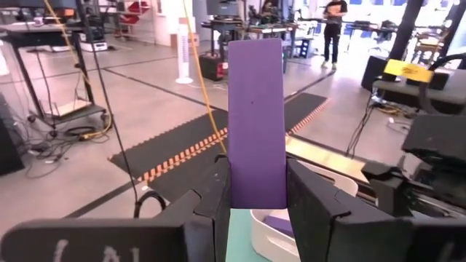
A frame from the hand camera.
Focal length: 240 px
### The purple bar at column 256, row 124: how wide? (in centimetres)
roughly 2.4 cm

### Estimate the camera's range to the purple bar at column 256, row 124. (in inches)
roughly 4.0 in

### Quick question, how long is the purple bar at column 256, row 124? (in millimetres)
roughly 74 mm

